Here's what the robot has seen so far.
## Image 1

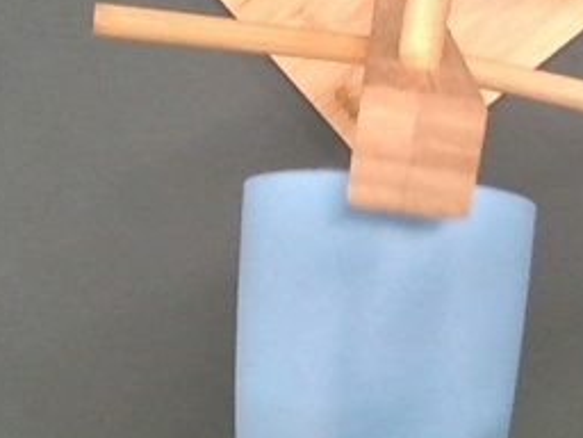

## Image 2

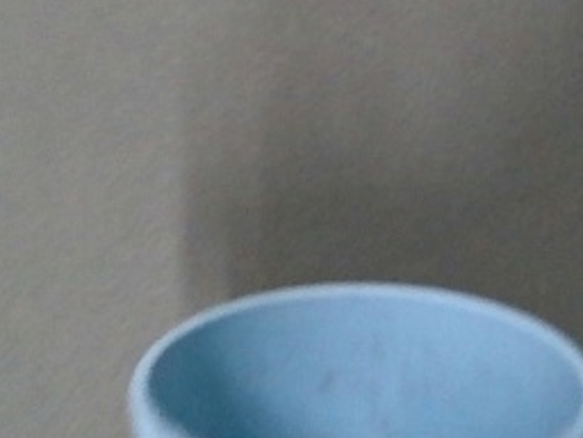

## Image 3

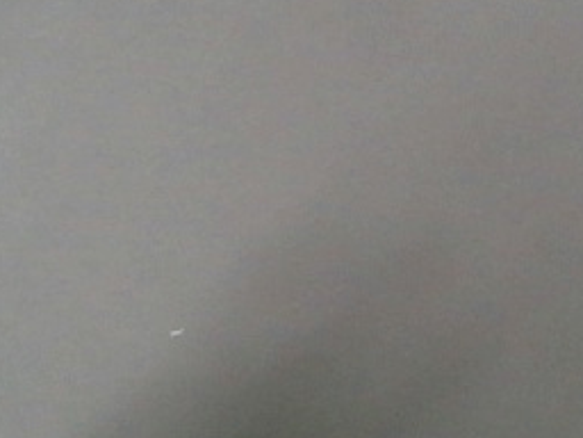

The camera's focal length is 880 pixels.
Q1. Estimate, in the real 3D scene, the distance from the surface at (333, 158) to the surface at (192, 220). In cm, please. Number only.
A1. 10.0

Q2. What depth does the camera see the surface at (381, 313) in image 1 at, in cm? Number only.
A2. 19.8

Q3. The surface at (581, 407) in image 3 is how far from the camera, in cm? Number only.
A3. 63.8

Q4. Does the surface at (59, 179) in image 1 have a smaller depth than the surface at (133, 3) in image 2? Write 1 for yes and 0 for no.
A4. 0

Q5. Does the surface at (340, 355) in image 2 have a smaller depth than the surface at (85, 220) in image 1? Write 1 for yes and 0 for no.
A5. 1

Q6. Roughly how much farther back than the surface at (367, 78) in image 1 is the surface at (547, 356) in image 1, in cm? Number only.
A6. 37.4

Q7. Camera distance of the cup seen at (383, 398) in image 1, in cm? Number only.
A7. 20.0

